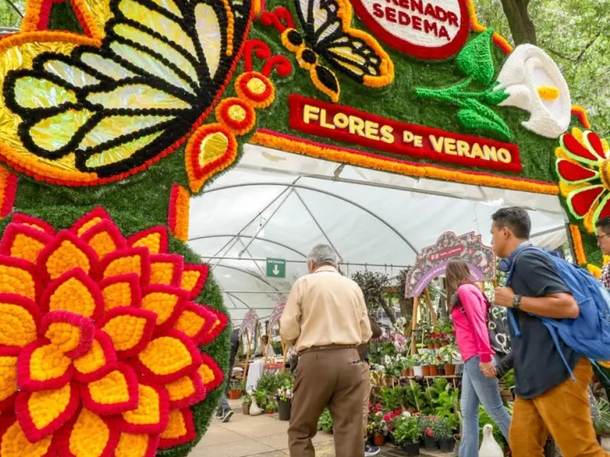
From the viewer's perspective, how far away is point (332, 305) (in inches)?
115

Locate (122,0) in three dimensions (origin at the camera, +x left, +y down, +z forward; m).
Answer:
(1.10, -1.38, 3.11)

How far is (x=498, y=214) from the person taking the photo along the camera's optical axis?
2485 mm

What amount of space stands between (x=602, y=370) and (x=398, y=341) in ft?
8.46

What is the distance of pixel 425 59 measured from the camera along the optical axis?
4423 mm

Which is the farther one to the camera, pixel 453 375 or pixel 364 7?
pixel 453 375

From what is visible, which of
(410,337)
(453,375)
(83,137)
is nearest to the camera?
(83,137)

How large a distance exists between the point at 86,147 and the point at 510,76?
400 centimetres

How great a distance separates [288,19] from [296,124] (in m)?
0.87

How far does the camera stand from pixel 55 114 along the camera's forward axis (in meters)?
2.85

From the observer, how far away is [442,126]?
4.32m

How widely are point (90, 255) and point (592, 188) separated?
4.83 metres

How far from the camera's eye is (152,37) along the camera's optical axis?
317 centimetres

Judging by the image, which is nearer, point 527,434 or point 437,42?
point 527,434

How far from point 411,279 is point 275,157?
2772 millimetres

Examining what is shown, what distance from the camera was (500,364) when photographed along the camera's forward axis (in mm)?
3318

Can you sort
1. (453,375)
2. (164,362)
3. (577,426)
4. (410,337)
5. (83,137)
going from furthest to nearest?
(410,337), (453,375), (83,137), (164,362), (577,426)

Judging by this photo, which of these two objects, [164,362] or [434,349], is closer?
[164,362]

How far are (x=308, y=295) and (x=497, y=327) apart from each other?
85.3 inches

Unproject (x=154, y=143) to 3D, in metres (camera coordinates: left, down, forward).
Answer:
(0.89, -0.51, 3.05)

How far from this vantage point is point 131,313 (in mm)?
2371

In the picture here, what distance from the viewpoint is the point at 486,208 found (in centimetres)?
812

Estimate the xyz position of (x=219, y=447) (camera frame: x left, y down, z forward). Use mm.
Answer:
(904, 2355, 5427)
